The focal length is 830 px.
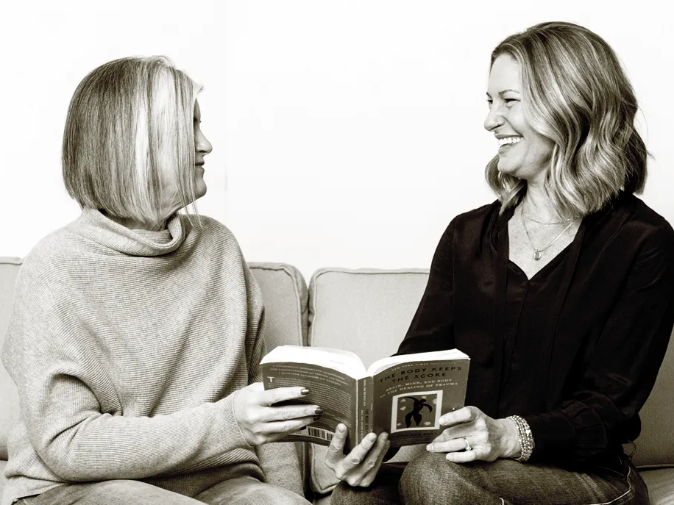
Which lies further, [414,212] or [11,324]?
[414,212]

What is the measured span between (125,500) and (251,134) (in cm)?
153

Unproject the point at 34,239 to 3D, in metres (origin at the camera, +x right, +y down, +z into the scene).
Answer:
(-0.97, -0.04, 2.67)

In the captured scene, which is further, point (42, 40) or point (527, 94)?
point (42, 40)

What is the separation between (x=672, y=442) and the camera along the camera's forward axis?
2024 millimetres

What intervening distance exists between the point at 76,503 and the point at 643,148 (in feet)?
4.46

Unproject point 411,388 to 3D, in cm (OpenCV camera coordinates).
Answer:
(13, 23, 140)

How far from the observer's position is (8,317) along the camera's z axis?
215 centimetres

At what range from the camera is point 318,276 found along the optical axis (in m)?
2.26

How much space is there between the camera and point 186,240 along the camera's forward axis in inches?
70.5

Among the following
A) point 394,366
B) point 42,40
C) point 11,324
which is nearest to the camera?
point 394,366

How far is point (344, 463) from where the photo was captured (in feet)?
4.87

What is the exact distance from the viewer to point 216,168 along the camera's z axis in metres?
2.77

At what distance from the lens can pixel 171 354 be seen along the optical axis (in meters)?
1.69

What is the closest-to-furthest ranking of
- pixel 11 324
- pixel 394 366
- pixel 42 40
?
1. pixel 394 366
2. pixel 11 324
3. pixel 42 40

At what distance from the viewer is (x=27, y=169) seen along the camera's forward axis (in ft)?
8.63

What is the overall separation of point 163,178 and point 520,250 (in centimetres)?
78

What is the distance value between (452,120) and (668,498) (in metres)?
1.31

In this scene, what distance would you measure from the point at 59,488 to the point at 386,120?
1560 millimetres

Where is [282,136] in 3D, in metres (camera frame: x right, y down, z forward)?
(-0.18, -0.38, 2.71)

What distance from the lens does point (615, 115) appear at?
5.69 ft

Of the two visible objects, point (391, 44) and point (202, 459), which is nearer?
point (202, 459)

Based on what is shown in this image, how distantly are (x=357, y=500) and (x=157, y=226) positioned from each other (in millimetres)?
703
